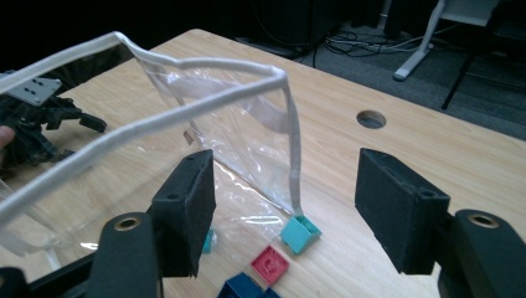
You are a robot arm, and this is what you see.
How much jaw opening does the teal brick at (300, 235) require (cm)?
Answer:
4.1
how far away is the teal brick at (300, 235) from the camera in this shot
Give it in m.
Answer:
0.301
